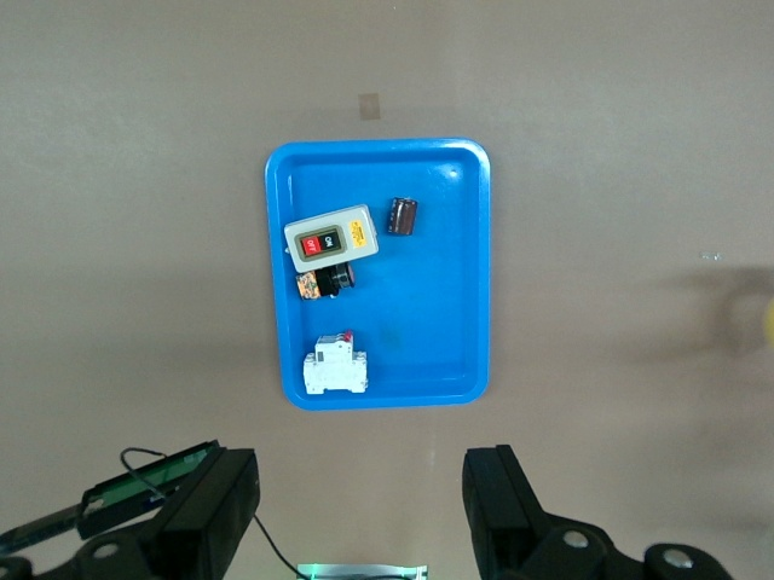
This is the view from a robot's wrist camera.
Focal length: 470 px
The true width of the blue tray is 26.2 cm.
